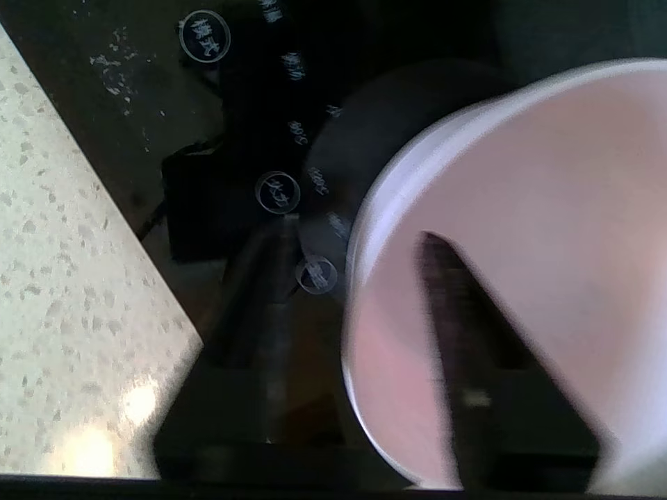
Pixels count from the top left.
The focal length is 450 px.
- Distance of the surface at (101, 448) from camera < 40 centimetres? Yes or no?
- yes
